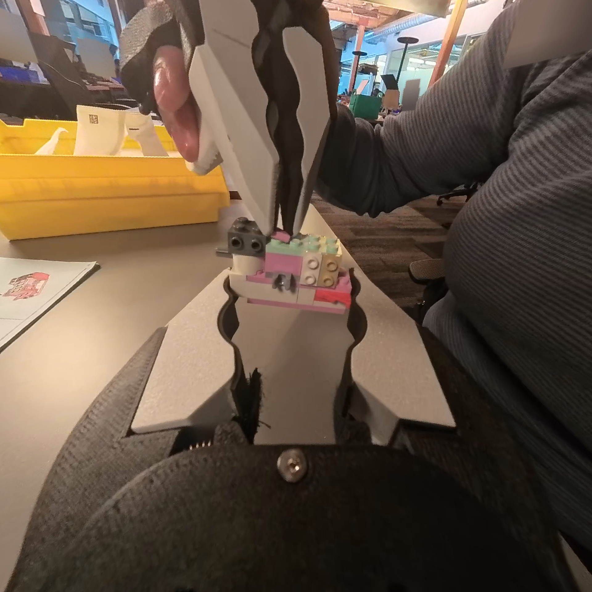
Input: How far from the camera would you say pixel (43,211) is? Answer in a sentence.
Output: The z-distance from the camera to pixel (43,211) is 0.308 meters.
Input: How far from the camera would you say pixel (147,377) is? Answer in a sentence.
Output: The picture puts pixel (147,377) at a depth of 0.072 meters.
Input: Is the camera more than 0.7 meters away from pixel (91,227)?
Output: no
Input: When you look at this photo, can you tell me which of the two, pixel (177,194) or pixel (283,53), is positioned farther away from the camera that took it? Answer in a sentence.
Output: In this photo, of pixel (177,194) and pixel (283,53), the more distant one is pixel (177,194).
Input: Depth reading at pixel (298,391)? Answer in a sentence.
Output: Pixel (298,391) has a depth from the camera of 0.192 meters.
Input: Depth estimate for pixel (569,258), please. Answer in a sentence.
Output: From the look of it, pixel (569,258) is 0.154 meters from the camera.
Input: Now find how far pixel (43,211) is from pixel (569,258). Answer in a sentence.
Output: Pixel (43,211) lies at a distance from pixel (569,258) of about 0.514 meters.
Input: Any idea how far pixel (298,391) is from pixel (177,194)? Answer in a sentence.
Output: Measured point to point, pixel (298,391) and pixel (177,194) are 0.329 meters apart.
